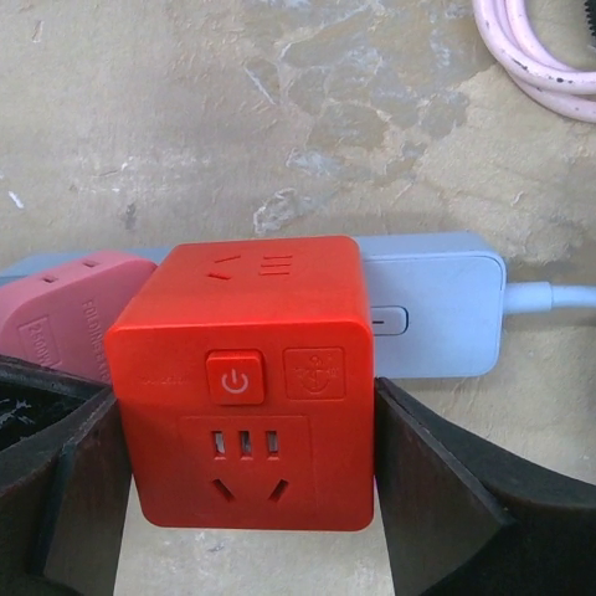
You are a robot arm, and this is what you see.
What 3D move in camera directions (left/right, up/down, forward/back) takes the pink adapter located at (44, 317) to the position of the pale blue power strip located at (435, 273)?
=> Right by 108 millimeters, then up by 13 millimeters, then forward by 25 millimeters.
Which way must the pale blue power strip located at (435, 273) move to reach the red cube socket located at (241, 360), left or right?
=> Left.
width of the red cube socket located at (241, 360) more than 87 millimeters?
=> No.
